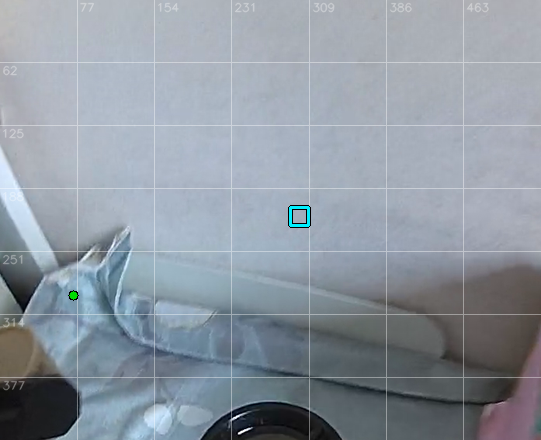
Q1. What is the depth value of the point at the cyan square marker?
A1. About 25.5 centimetres.

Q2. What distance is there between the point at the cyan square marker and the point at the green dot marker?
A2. About 17.0 centimetres.

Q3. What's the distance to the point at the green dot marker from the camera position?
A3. About 31.2 centimetres.

